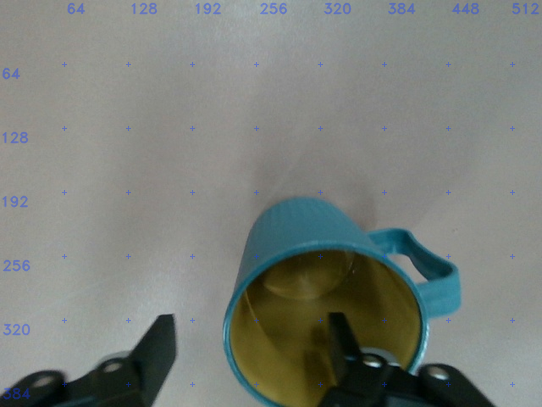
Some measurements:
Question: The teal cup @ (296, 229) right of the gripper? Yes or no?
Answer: yes

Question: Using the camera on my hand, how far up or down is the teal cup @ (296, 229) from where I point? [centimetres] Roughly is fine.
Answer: 5 centimetres up

